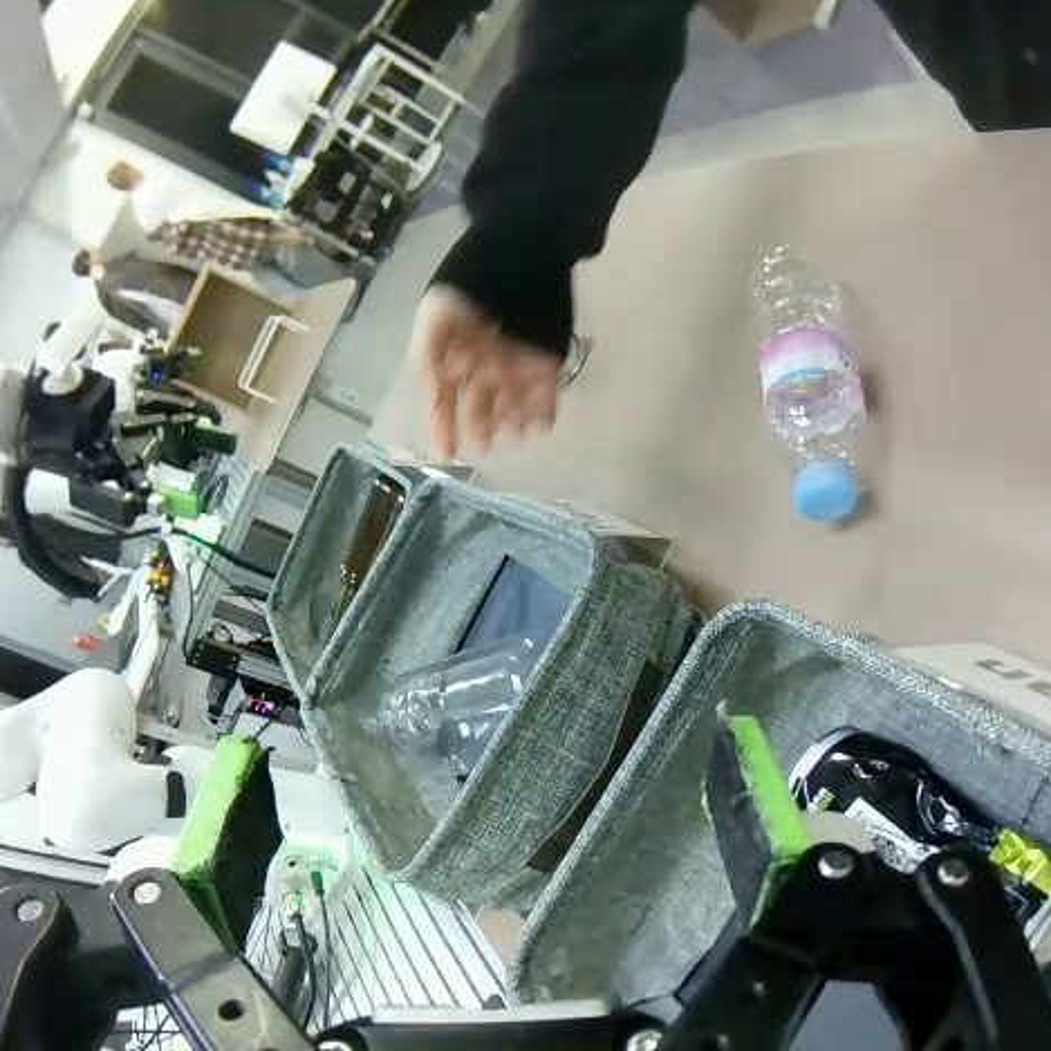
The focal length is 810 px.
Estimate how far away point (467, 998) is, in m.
0.693
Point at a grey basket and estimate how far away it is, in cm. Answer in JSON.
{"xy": [453, 839], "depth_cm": 39.9}
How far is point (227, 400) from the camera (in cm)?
241.4
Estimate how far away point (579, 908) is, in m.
0.360
